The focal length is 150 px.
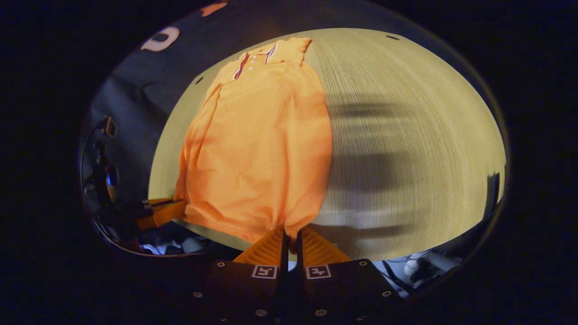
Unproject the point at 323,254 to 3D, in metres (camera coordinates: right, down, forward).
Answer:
(0.024, 0.073, 0.085)

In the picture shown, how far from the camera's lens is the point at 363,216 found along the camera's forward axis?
4.73 inches

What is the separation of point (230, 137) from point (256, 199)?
118 millimetres

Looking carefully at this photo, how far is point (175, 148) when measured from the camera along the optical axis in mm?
309

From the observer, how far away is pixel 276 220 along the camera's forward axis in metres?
0.142

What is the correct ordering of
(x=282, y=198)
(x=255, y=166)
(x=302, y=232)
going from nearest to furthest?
(x=302, y=232)
(x=282, y=198)
(x=255, y=166)

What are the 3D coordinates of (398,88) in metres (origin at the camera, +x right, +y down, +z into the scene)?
(0.155, -0.127, 0.133)

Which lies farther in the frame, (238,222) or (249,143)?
(249,143)

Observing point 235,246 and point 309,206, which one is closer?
point 309,206

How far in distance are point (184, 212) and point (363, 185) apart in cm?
29.7

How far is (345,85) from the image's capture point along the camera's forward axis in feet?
0.538

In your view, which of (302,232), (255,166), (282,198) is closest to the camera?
(302,232)

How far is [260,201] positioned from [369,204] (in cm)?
11.6

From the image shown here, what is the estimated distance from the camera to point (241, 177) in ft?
0.578

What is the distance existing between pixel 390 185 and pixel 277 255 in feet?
0.408

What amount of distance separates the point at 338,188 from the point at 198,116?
0.336 meters

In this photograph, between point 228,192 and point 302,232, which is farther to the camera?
point 228,192

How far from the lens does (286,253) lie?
0.092 m

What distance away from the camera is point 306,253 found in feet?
0.294

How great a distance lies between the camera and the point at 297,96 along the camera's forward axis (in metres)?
0.182

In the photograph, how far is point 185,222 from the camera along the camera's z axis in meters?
0.221

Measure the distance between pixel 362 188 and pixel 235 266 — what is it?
0.430 ft

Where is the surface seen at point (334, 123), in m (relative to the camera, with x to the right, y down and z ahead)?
(0.053, -0.056, 0.157)
